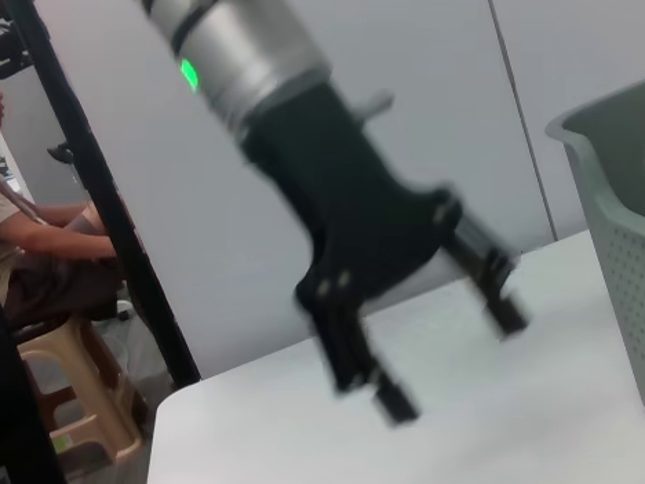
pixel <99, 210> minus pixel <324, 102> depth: 30.9 in.
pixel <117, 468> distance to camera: 93.4 in.
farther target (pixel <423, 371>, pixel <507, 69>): Pixel <507, 69>.
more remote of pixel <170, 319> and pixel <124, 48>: Pixel <170, 319>.
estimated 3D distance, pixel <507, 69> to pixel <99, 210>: 25.9 in.
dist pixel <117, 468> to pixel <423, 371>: 74.4 in.
